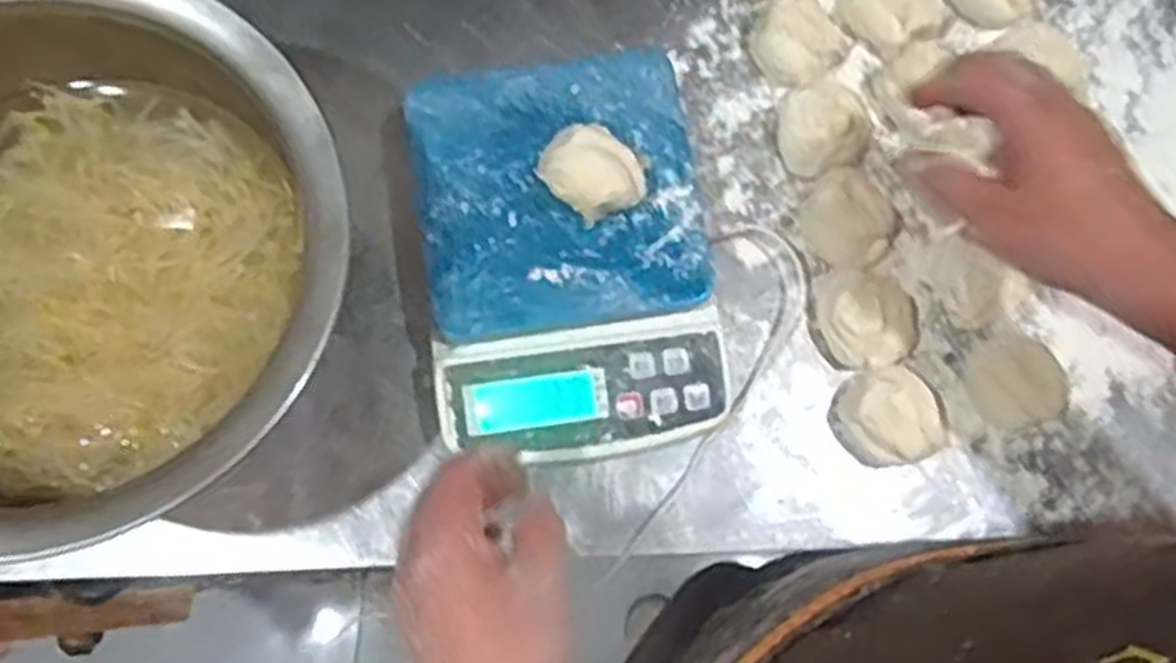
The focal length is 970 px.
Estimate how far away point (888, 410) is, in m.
0.530
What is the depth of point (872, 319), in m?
0.543
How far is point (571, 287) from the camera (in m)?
0.525
